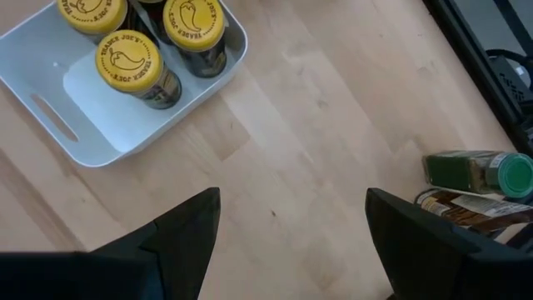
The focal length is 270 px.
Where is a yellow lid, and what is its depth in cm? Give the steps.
Position in the image: (128, 57)
Endpoints: (105, 37), (152, 85)
Size in the image = sqrt((152 - 105)^2 + (85 - 37)^2) = 67 px
Actual size ≈ 5.0 cm
Distance = focal length * actual size / size in the image = 270 * 5.0 / 67 = 20.1 cm
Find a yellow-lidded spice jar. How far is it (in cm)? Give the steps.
Position in the image: (193, 17)
Endpoints: (171, 39), (222, 37)
Size in the image = sqrt((222 - 171)^2 + (39 - 37)^2) = 51 px
Actual size ≈ 4.2 cm
Distance = focal length * actual size / size in the image = 270 * 4.2 / 51 = 22.2 cm
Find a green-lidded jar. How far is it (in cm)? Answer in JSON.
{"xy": [480, 172], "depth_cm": 28.4}
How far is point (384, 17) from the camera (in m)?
0.357
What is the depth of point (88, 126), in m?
0.298
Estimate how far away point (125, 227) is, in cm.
32.0
